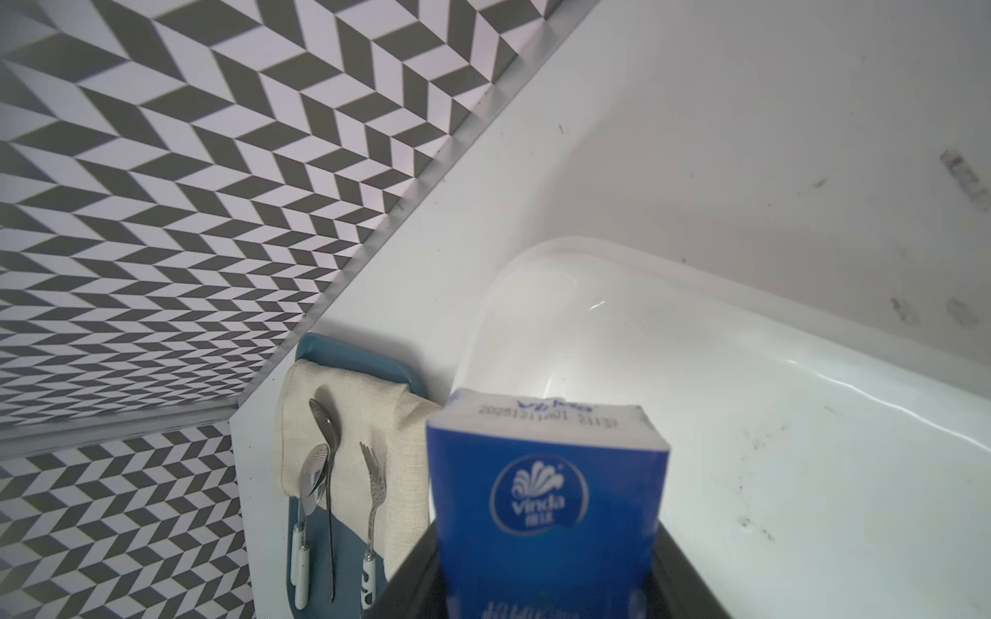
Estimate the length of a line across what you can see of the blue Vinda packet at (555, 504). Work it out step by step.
True size ≈ 4.0 cm
Edges: (434, 504), (659, 504)
Size in pixels = 659 - 434 = 225 px
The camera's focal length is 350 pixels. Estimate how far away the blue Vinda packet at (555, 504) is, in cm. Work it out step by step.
Distance from the camera = focal length · true size / size in pixels = 350 · 4.0 / 225 = 6.2 cm
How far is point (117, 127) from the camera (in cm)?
19.8
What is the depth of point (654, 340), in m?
0.169
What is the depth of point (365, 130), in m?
0.251
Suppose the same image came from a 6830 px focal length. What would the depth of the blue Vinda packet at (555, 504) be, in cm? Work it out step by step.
Distance from the camera = focal length · true size / size in pixels = 6830 · 4.0 / 225 = 121.4 cm
